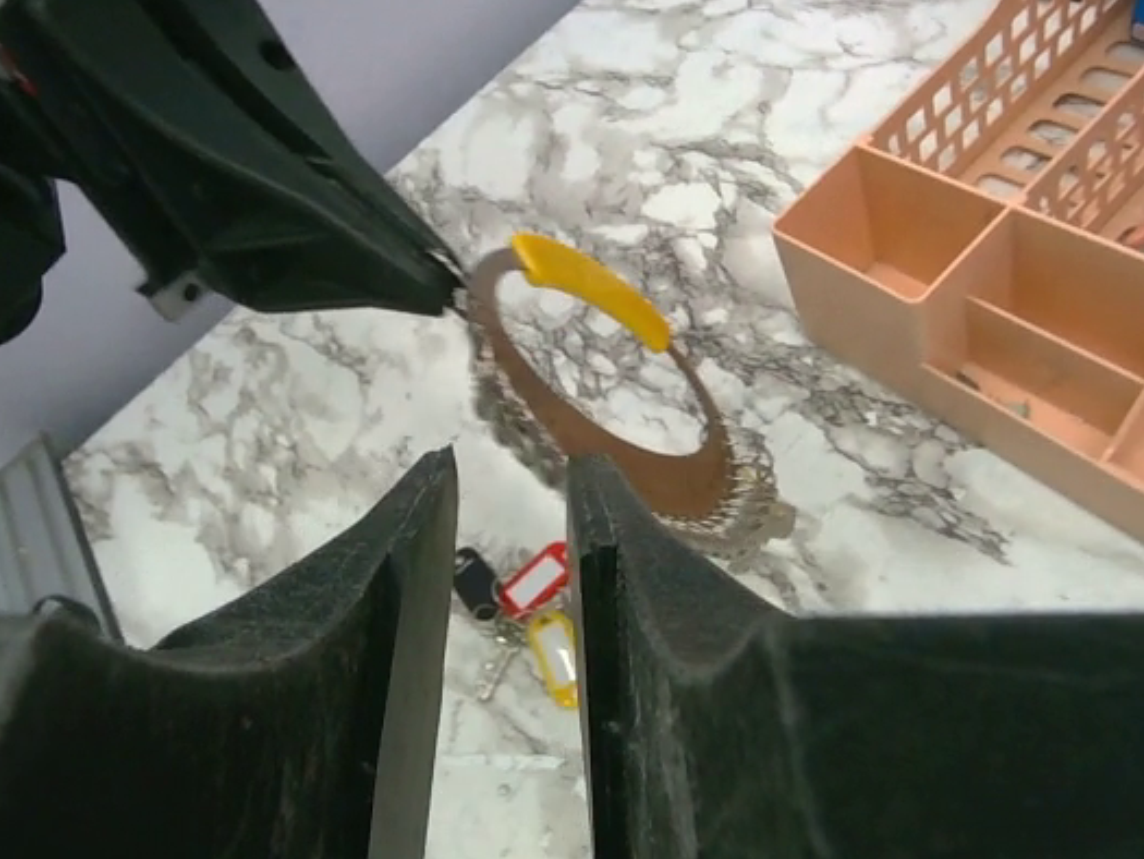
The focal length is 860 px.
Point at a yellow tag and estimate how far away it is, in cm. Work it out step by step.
Pixel: (550, 628)
Edges: (549, 613), (555, 700)
Size in pixels = √((555 − 549)² + (700 − 613)²) = 87 px
Physical size ≈ 4.1 cm
Distance from the camera = focal length × physical size / size in pixels = 860 × 4.1 / 87 = 40.5 cm
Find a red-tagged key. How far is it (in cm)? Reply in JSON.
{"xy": [539, 581], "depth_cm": 44.2}
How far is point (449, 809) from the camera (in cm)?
40.0
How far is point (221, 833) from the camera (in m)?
0.05
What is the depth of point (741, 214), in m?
0.54
